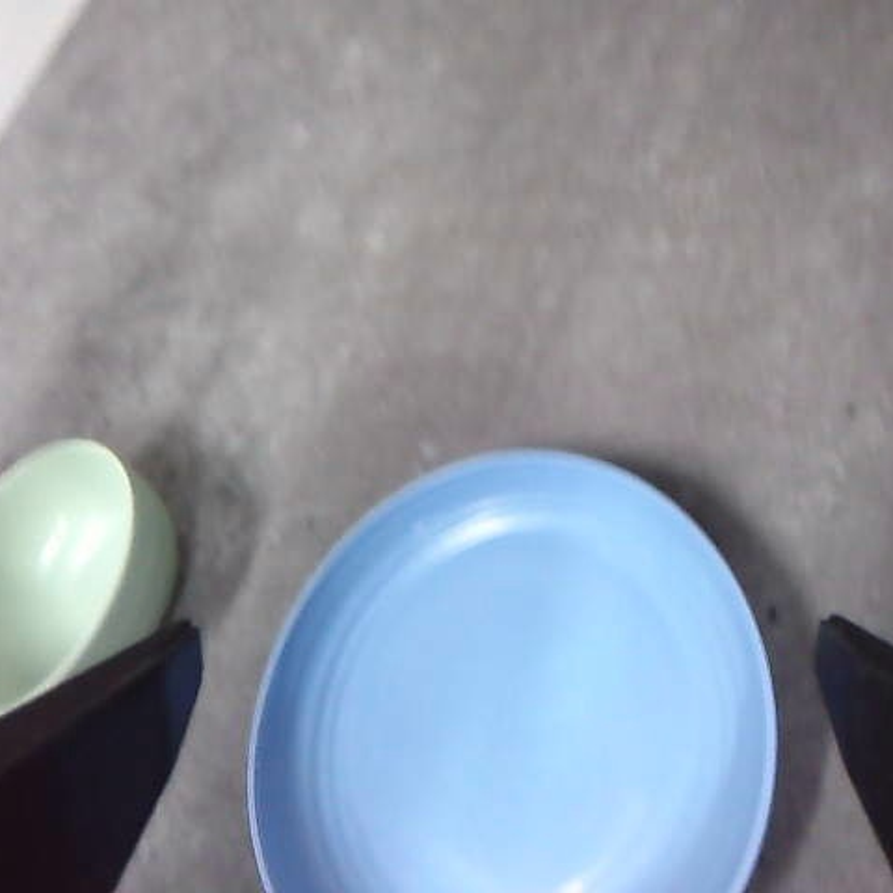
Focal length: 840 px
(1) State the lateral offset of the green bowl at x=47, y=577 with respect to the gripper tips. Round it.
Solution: Seen from the wrist camera, the green bowl at x=47, y=577 is offset from the fingertips by 25cm to the left.
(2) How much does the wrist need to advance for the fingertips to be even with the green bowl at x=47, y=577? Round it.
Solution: Looking down the gripper's axis, the fingertips are behind the green bowl at x=47, y=577 by 30cm.
